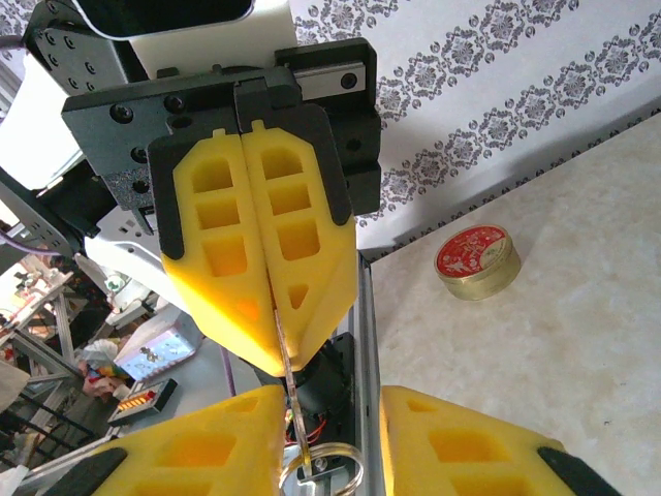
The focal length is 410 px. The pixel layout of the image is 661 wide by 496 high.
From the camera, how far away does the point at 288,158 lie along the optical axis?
114mm

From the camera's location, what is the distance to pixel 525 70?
59.3 cm

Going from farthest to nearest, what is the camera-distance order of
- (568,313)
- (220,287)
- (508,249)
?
(508,249)
(568,313)
(220,287)

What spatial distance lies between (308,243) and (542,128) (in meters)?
0.656

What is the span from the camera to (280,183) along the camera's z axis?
109 mm

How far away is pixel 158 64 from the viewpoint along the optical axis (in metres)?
0.131

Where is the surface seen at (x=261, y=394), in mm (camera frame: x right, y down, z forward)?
(-14, 29, 84)

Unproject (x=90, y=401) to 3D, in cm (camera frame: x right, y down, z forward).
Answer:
(-191.3, 118.6, 320.0)

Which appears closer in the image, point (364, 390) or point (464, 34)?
point (364, 390)

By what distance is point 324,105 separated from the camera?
14.8 cm

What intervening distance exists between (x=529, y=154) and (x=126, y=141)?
669 millimetres

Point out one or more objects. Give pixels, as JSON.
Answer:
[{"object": "key ring", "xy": [320, 465]}]

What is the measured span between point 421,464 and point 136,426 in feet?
2.723

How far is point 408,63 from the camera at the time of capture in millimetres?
595

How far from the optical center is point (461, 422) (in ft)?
0.237

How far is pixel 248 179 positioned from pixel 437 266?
1.452 feet

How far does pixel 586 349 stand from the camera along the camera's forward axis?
367 mm

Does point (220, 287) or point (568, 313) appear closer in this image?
point (220, 287)
